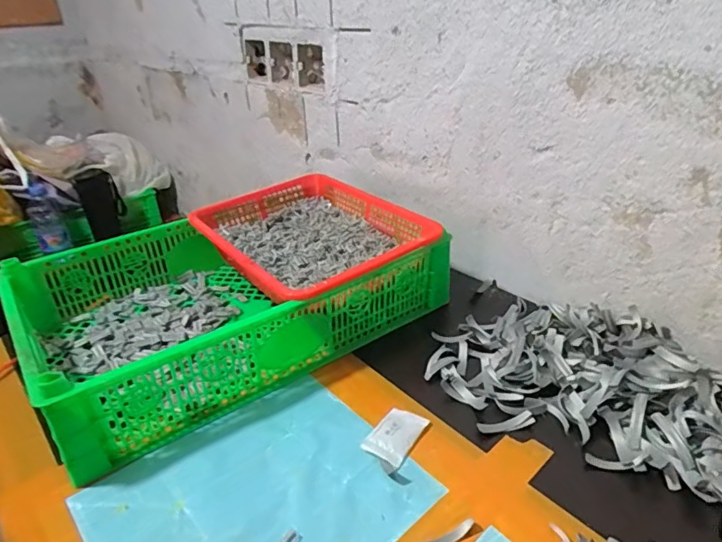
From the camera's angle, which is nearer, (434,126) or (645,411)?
(645,411)

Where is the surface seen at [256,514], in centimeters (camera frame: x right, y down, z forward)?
(-8.6, 19.9, 41.9)

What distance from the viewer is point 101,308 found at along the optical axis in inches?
25.98

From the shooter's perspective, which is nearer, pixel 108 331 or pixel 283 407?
pixel 283 407

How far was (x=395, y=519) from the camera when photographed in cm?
41.3

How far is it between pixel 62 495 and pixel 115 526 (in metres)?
0.06

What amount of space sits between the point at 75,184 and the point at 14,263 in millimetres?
772

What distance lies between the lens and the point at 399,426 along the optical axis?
489 millimetres

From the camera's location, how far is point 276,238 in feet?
2.44

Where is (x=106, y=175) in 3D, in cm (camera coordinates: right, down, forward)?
(-65.2, -24.4, 131.1)

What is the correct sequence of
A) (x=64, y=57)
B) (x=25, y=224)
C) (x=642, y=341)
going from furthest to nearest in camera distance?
(x=64, y=57) > (x=25, y=224) > (x=642, y=341)

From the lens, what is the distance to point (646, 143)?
20.40 inches

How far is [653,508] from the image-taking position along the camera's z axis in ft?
1.38

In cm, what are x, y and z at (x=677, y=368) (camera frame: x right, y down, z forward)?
(31.2, 9.6, 50.5)

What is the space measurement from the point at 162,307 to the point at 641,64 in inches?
23.73

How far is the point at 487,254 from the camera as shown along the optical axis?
72.1 centimetres

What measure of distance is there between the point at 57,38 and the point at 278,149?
0.97 m

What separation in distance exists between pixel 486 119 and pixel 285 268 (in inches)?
12.77

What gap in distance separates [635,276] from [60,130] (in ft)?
5.71

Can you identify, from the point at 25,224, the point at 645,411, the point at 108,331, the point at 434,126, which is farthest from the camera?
the point at 25,224

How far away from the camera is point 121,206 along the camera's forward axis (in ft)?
4.46

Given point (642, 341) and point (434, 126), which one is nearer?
point (642, 341)

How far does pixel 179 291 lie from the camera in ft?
2.28
